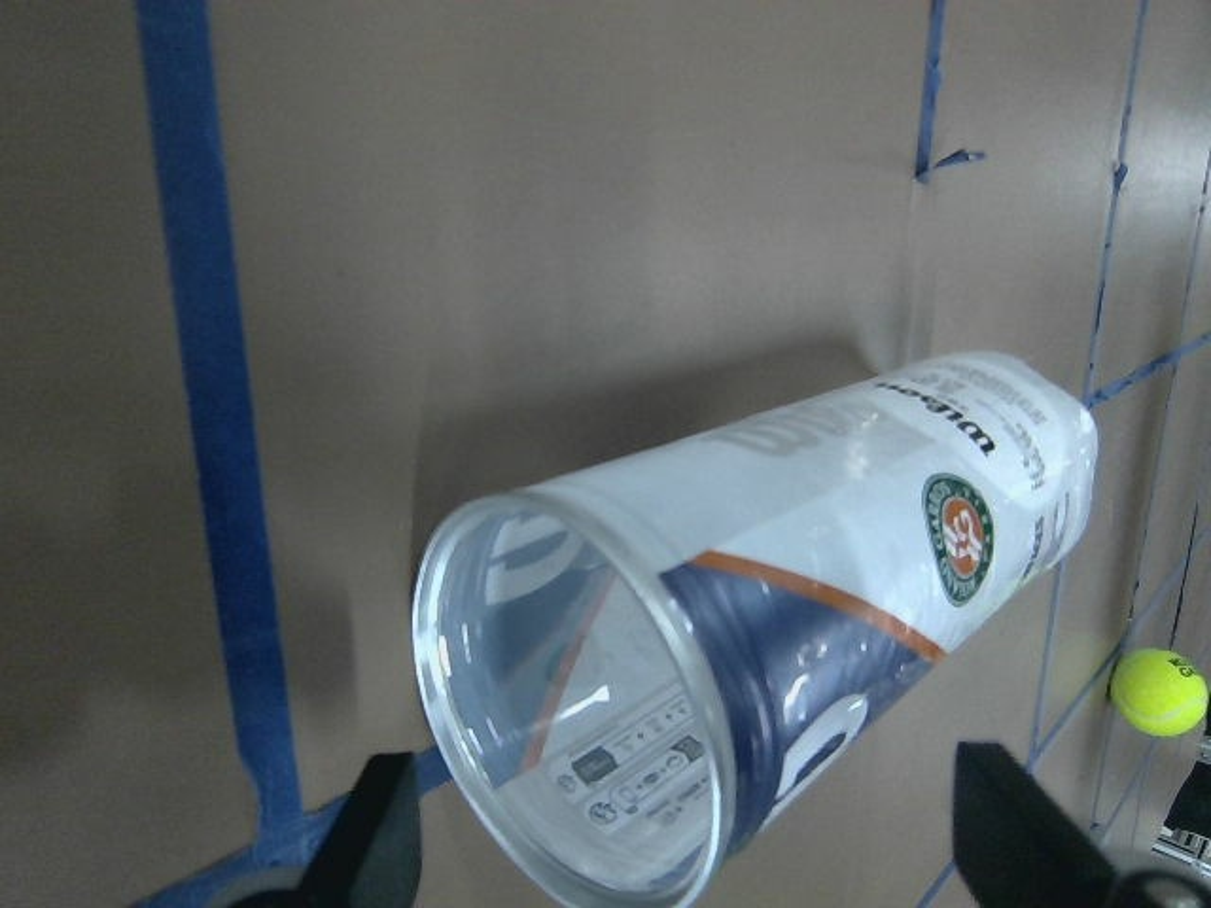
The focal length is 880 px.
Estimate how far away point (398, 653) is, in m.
0.174
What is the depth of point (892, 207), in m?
0.289
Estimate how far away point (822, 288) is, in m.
0.266
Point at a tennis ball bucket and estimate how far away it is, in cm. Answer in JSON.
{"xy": [663, 632], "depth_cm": 12.9}
